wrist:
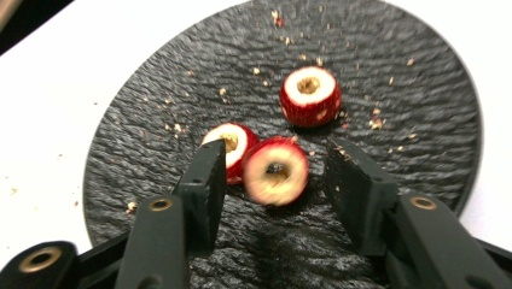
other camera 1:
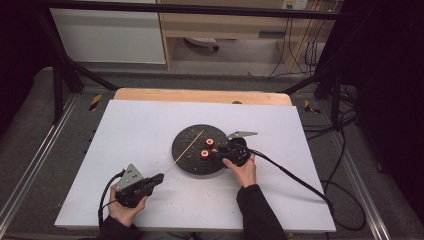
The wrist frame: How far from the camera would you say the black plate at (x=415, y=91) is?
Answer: 0.123 metres.
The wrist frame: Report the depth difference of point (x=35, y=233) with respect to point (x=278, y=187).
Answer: 0.063 metres.
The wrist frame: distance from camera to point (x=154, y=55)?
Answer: 0.202 metres.
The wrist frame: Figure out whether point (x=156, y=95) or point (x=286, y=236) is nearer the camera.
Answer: Point (x=286, y=236).
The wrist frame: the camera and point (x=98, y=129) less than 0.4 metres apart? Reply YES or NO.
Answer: YES.
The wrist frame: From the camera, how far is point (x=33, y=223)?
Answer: 0.179 metres.
